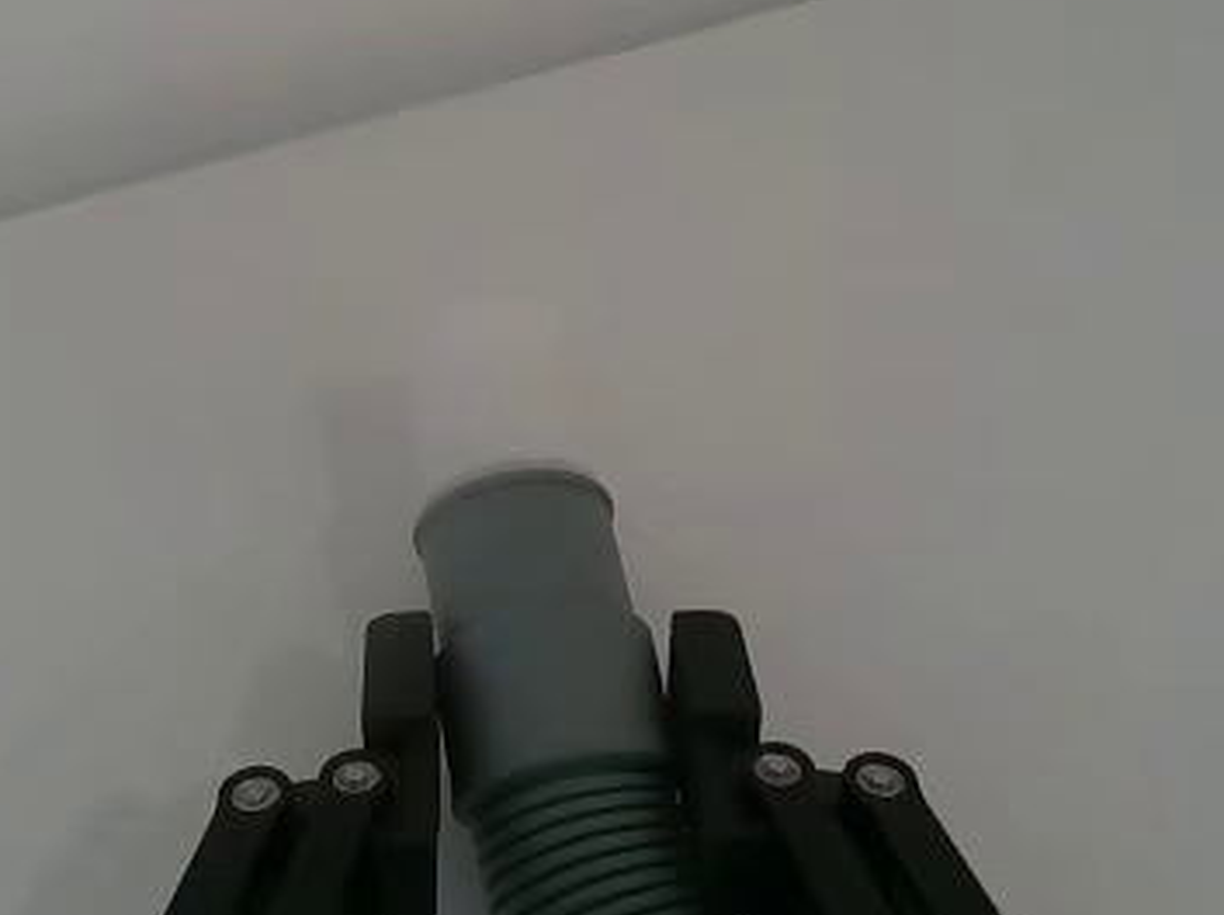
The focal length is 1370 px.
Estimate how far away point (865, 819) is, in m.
0.14
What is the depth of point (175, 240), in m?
0.26
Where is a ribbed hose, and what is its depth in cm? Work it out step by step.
Position in the image: (584, 861)
Edge pixels: (487, 892), (682, 844)
Span in the image = sqrt((682 - 487)^2 + (892 - 844)^2) = 201 px
Physical span ≈ 2.2 cm
Distance = focal length * physical span / span in the image = 1370 * 2.2 / 201 = 15.0 cm
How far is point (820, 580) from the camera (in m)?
0.20
